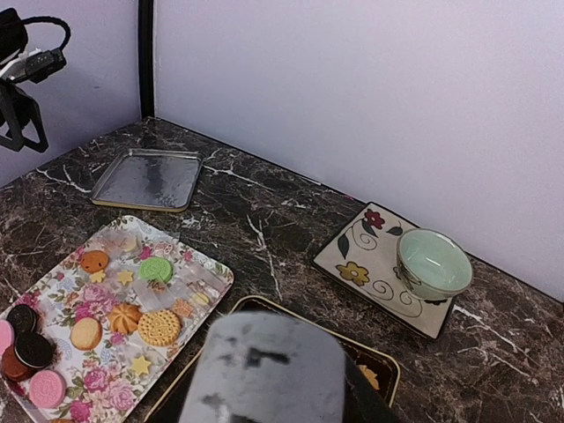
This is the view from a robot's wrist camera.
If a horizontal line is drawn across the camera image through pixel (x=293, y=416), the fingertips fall above it.
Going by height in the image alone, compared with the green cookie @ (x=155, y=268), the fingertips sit lower.
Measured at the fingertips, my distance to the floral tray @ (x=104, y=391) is 26 cm.
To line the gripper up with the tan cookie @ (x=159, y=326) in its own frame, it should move 13 cm to the left and 16 cm down.
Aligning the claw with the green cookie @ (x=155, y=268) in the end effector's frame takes 15 cm to the left and 14 cm down.
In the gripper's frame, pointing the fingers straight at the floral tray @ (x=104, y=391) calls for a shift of 17 cm to the left and 18 cm down.
